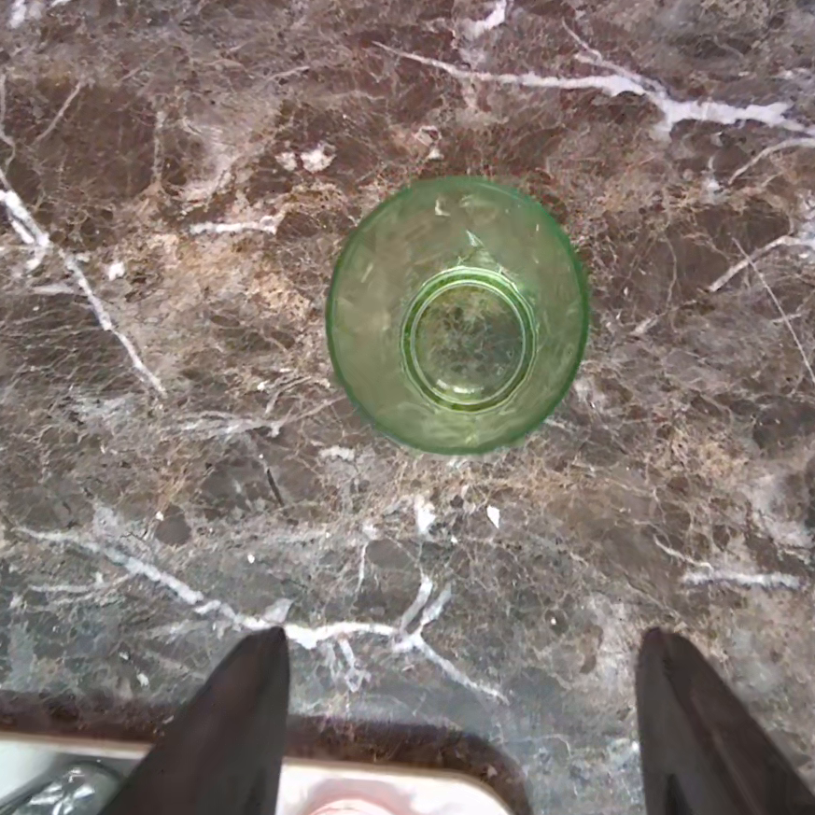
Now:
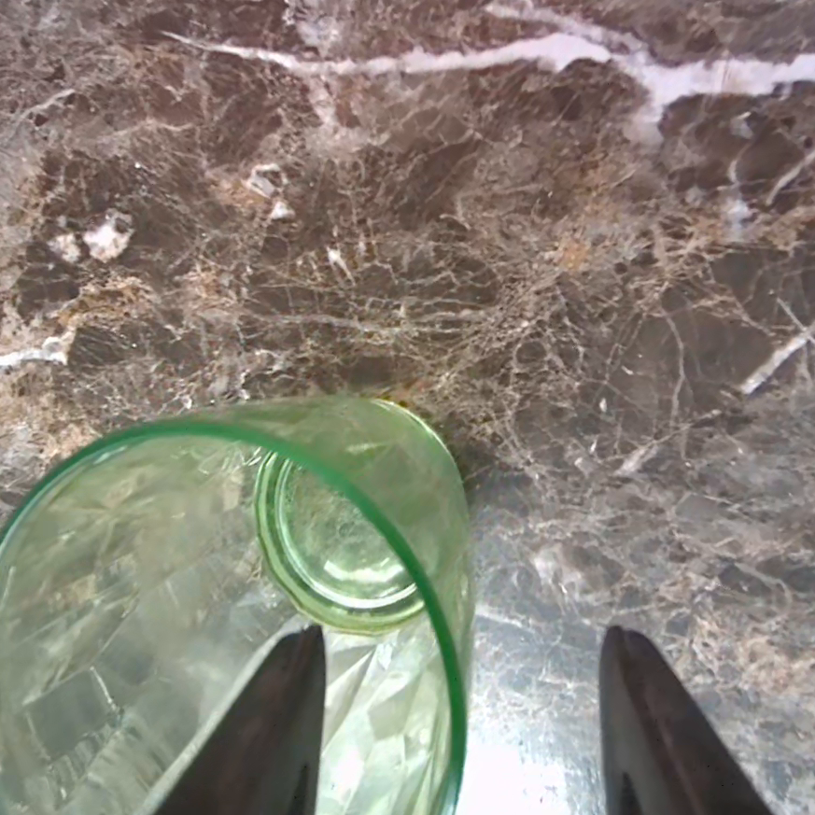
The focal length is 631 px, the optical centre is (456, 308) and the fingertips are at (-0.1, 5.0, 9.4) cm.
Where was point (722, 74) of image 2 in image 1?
[706, 110]
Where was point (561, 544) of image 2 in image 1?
[593, 376]
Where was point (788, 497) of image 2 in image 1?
[734, 355]
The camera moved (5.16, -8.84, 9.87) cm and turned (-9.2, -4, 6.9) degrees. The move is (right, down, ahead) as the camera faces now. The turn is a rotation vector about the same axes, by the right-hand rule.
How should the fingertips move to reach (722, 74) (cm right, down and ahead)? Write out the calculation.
Same point in image 1: (706, 110)
Lens distortion: small
Corrected for the turn = (706, 110) rotated by (9.2, 4, -6.9) degrees = (744, -52)
Shift in y = -52 − 74 = -126 px
Pixels from centre = -52 − 308 = -360 px
Depth = (focal length × move down − pixels from centre × move ahead) / shift = (631 × (-8.84) − (-360) × 9.87) / (-126) = (-5578.04 − (-3553.2)) / (-126) = -2024.84 / (-126) = 16.1 cm
Right of the camera ≈ 6.8 cm
Down from the camera ≈ -5.6 cm
From the fingertips = (right, down, depth) − fingertips = (6.8, -5.6, 16.1) − (-0.1, 5.0, 9.4) = (6.9, -10.6, 6.7) cm
Would the fingertips close on that exact spot? no
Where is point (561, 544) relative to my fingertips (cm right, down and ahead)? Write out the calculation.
Same point in image 1: (593, 376)
Lens distortion: small
Corrected for the turn = (593, 376) rotated by (9.2, 4, -6.9) degrees = (641, 255)
Shift in y = 255 − 544 = -289 px
Pixels from centre = 255 − 308 = -53 px
Depth = (focal length × move down − pixels from centre × move ahead) / shift = (631 × (-8.84) − (-53) × 9.87) / (-289) = (-5578.04 − (-523.11)) / (-289) = -5054.93 / (-289) = 17.5 cm
Right of the camera ≈ 2.9 cm
Down from the camera ≈ 6.1 cm
From the fingertips = (right, down, depth) − fingertips = (2.9, 6.1, 17.5) − (-0.1, 5.0, 9.4) = (3.0, 1.1, 8.1) cm
Would the fingertips close on that exact spot? no
